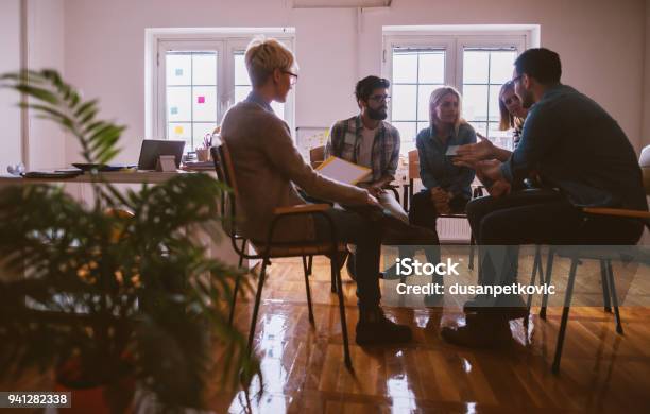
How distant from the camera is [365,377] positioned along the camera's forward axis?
184cm

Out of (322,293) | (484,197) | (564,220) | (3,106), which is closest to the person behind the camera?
(564,220)

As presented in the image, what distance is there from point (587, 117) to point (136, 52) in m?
4.42

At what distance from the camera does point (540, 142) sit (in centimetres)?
204

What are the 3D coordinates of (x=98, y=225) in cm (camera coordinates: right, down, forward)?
(-42, 3, 96)

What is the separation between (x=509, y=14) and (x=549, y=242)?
3556mm

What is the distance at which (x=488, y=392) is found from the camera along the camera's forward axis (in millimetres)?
1728

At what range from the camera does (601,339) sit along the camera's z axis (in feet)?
7.50

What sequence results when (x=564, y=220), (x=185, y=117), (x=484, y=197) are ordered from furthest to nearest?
(x=185, y=117) > (x=484, y=197) > (x=564, y=220)

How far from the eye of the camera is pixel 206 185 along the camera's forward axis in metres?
1.07

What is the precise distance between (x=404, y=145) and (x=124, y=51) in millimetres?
2958

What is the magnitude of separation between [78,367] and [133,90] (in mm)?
4612

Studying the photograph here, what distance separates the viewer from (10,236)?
0.91 metres

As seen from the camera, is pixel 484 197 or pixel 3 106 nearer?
pixel 484 197

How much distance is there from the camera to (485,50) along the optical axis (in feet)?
16.8

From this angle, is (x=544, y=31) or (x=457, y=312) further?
(x=544, y=31)

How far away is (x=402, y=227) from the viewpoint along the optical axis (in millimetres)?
2430

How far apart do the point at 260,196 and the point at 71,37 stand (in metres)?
4.31

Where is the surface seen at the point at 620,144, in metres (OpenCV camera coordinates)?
(1.15, -0.24, 1.99)

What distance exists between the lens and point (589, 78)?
4863mm

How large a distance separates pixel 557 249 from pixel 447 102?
1.34 meters

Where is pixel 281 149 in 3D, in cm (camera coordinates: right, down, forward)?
(-16, -21, 185)

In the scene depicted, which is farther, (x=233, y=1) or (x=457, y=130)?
(x=233, y=1)
